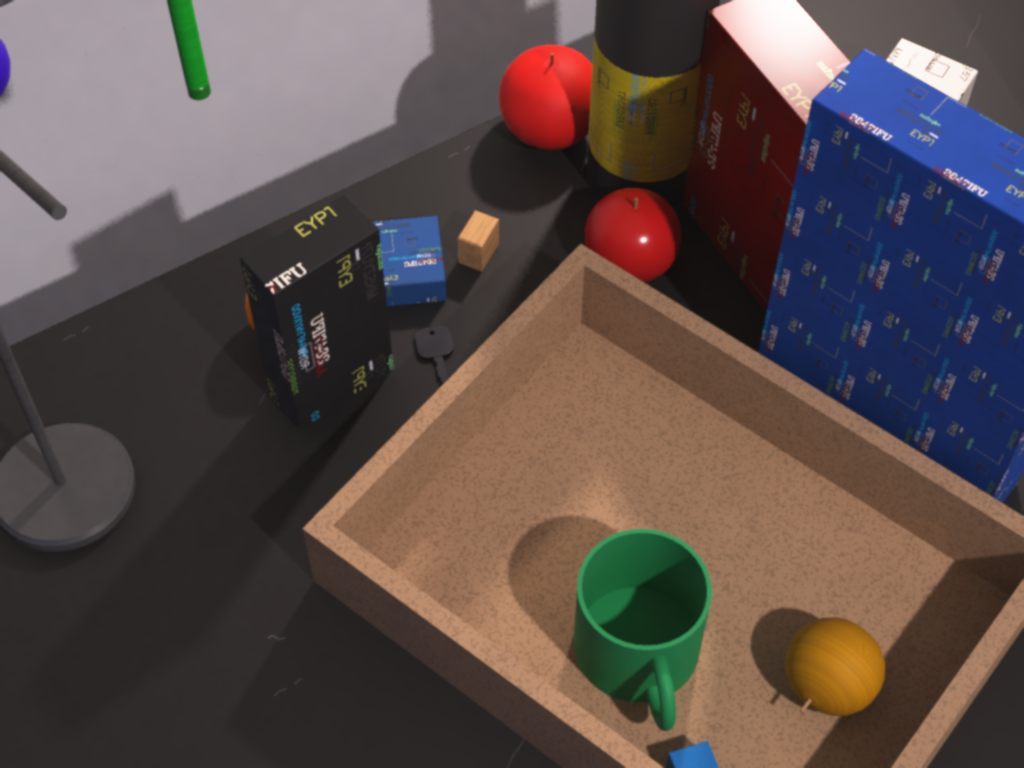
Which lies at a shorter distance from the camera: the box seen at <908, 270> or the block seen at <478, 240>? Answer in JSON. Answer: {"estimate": "box"}
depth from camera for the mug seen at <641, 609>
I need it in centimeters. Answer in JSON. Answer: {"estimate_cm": 116.0}
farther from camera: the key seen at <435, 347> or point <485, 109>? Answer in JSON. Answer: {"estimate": "point <485, 109>"}
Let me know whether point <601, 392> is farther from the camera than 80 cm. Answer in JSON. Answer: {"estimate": true}
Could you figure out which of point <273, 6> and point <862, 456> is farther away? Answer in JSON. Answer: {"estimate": "point <273, 6>"}
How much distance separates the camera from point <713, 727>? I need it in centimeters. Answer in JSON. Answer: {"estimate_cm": 111.8}
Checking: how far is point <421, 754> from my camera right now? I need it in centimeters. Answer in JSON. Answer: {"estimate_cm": 111.1}
